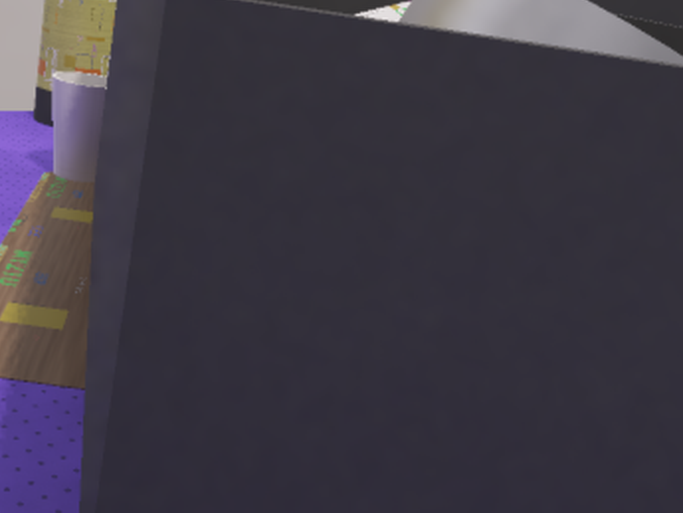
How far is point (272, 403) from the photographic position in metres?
0.275

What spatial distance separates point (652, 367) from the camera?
0.982ft

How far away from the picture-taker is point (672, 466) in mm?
314

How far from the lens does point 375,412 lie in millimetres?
284

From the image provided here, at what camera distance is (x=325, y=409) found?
11.00 inches

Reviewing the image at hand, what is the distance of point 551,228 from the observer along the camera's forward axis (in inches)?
10.85

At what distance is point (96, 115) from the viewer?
825 mm
